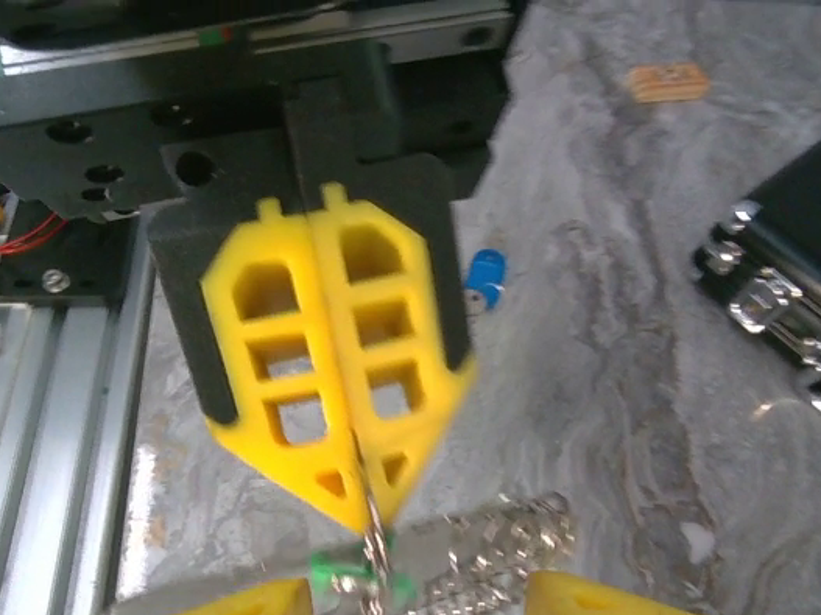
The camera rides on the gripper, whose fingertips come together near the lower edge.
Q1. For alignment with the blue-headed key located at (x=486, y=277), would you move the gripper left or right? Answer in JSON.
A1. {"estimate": "right"}

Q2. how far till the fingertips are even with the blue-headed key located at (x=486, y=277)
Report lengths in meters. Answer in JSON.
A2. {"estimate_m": 0.305}

